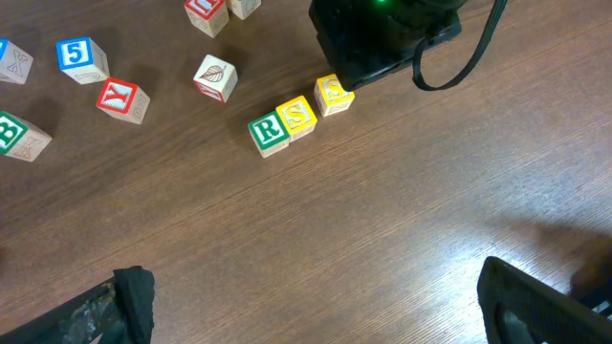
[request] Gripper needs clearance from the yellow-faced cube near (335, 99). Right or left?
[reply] left
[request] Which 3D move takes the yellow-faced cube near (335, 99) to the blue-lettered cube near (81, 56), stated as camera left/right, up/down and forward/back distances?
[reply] 23.9 cm left, 3.8 cm up and 1.2 cm back
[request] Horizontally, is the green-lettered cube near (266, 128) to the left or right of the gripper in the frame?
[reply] left
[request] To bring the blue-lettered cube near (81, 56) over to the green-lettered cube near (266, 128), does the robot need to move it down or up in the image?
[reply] down
